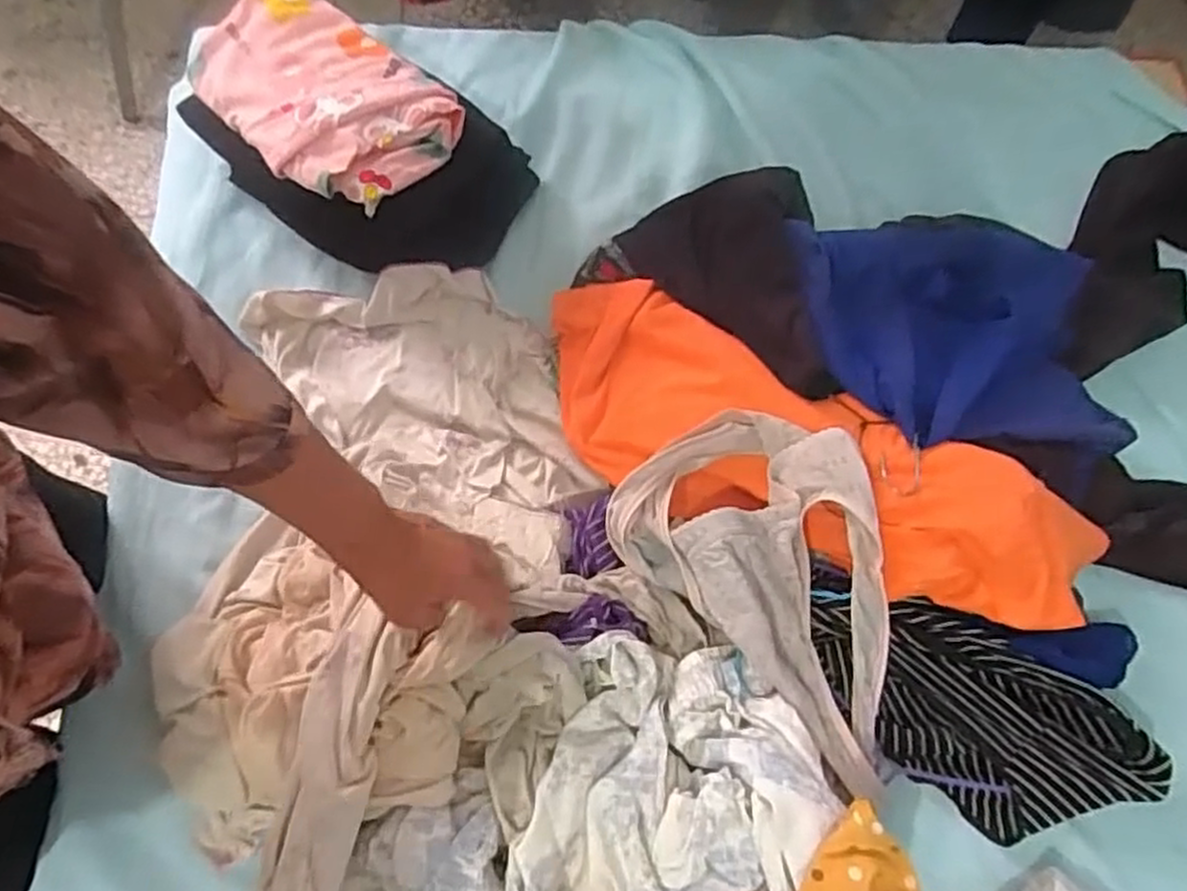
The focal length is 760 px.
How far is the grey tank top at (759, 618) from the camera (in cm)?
64.3
